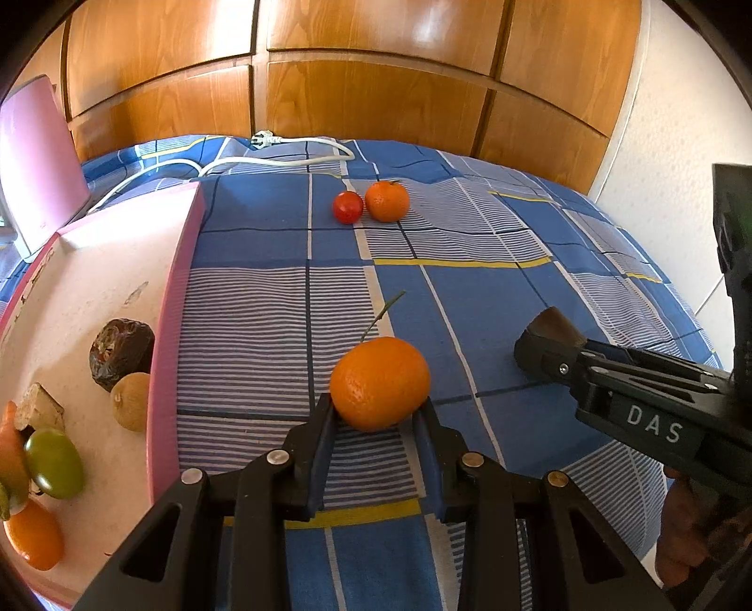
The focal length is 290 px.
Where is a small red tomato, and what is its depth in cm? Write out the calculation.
Position in the image: (348, 207)
Endpoints: (332, 207), (364, 207)
Apparent span = 364 - 332 = 32 px
Physical span ≈ 2.5 cm
Distance from the camera = focal length · physical span / apparent span = 290 · 2.5 / 32 = 22.7 cm
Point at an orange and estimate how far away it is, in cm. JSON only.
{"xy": [379, 383], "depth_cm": 9.8}
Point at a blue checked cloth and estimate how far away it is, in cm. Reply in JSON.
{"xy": [494, 292], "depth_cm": 18.8}
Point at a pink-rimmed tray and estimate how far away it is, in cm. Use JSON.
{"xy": [169, 329], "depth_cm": 11.1}
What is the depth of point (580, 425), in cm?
12.3
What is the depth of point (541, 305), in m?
0.186
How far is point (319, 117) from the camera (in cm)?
35.1
